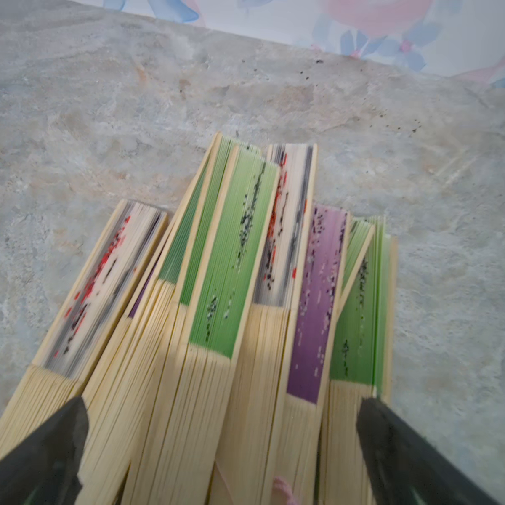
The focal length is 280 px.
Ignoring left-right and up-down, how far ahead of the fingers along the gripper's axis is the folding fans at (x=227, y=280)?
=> That'd be 2.3 in.
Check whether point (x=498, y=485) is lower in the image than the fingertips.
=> Yes.
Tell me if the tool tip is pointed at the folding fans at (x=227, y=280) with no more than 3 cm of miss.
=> yes
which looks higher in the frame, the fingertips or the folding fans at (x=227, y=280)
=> The folding fans at (x=227, y=280) is higher in the frame.
